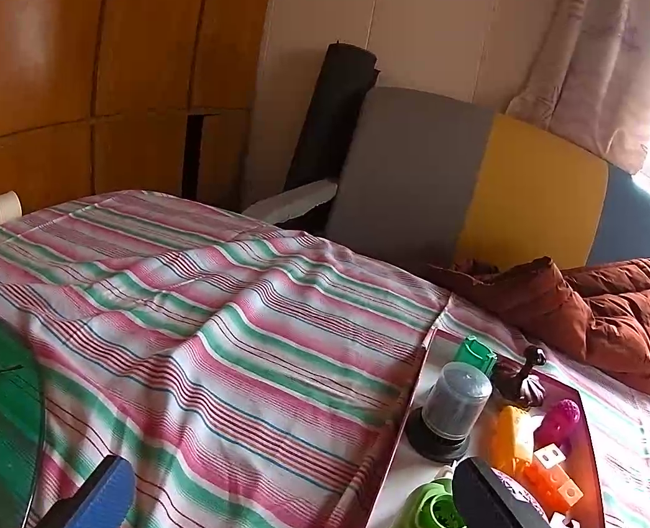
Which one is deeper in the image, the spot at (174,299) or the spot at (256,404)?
The spot at (174,299)

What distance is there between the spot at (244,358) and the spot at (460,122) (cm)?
About 96.1 cm

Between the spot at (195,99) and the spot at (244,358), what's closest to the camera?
The spot at (244,358)

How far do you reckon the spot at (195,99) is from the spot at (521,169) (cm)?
About 100.0 cm

